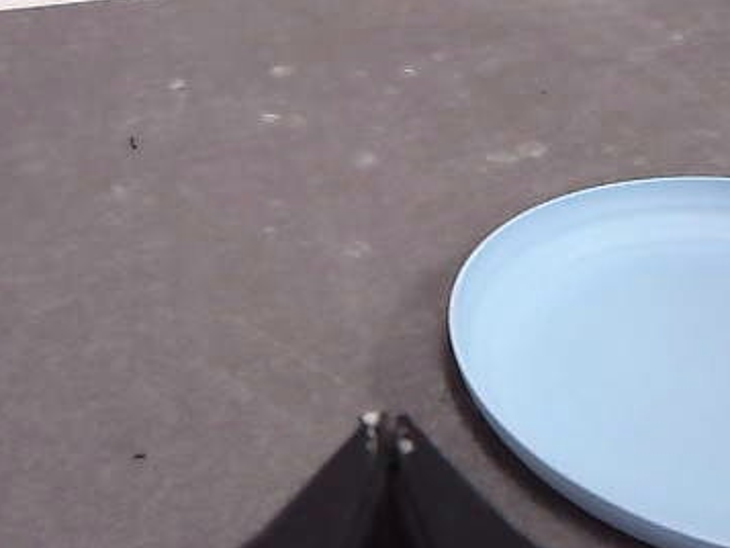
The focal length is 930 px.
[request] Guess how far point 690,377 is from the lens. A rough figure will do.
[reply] That's 31 cm.
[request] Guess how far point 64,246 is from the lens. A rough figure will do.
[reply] That's 41 cm.
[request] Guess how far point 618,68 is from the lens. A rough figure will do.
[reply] That's 57 cm.
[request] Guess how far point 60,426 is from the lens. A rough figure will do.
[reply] That's 31 cm.
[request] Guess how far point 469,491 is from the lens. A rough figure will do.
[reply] That's 11 cm.
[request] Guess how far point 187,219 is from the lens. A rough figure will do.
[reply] That's 43 cm.
